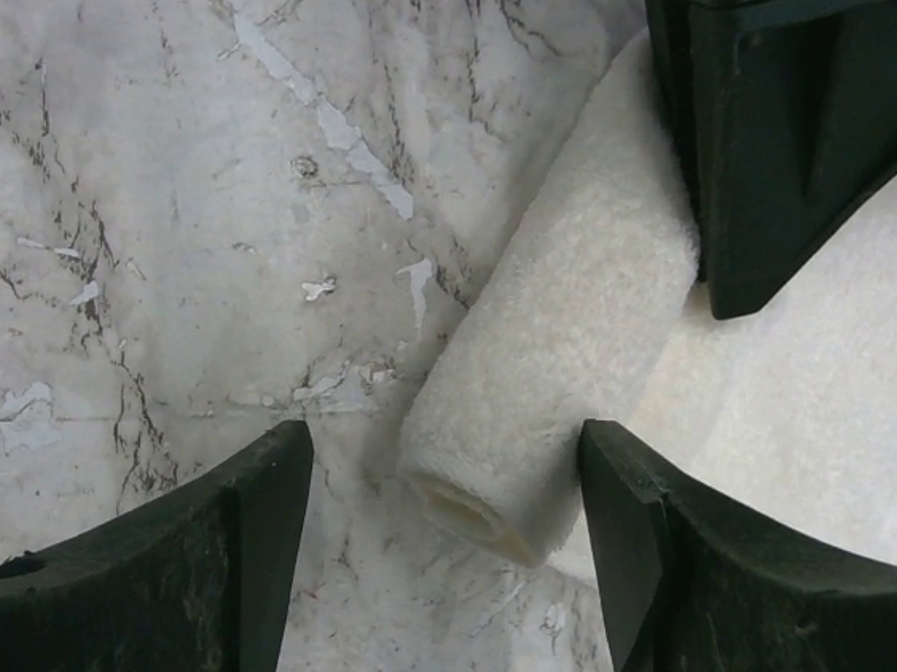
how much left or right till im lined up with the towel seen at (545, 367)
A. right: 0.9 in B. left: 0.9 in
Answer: A. right: 0.9 in
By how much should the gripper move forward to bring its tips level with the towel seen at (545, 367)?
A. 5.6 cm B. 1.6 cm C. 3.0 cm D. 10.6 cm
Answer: B. 1.6 cm
